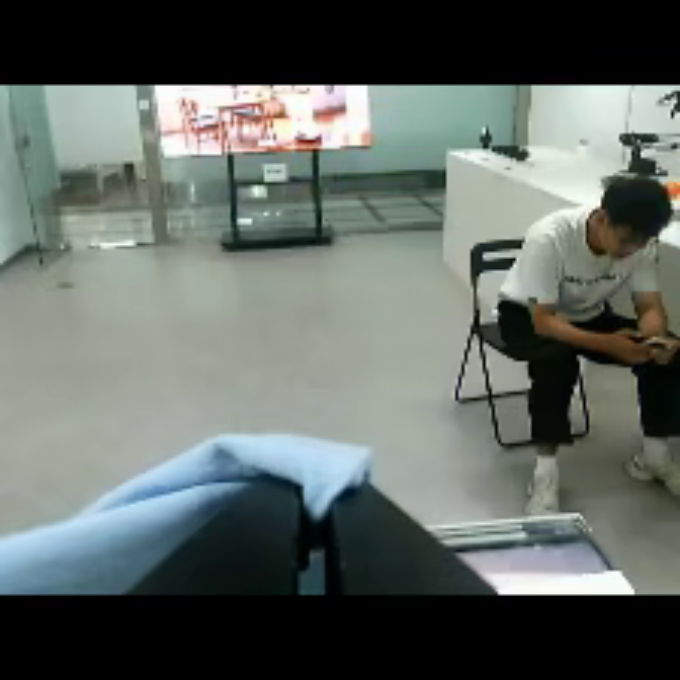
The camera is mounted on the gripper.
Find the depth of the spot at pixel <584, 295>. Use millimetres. 1901
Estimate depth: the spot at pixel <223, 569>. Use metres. 0.100
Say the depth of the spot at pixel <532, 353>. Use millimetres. 1995
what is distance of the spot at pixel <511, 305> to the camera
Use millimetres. 1991
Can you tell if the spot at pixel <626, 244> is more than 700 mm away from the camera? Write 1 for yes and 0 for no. 1
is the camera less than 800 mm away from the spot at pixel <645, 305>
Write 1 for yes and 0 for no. 0
